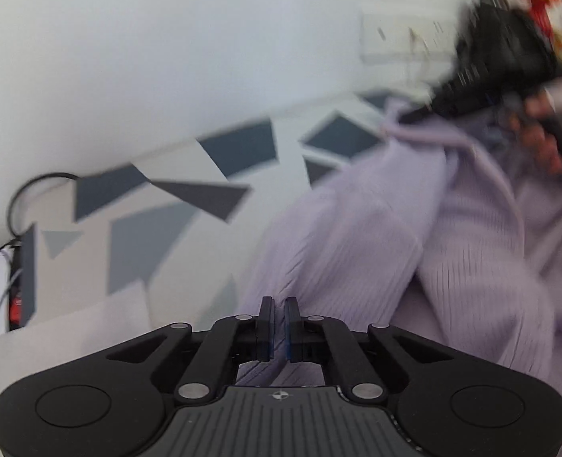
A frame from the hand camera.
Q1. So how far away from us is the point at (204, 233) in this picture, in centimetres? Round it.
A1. 28 centimetres

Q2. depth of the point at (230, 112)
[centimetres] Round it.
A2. 39 centimetres

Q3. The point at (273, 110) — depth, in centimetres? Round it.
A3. 42 centimetres

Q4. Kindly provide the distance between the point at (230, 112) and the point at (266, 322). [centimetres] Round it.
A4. 35 centimetres

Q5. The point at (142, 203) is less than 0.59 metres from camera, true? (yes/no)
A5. yes

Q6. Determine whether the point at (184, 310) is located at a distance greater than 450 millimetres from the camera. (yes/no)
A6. no

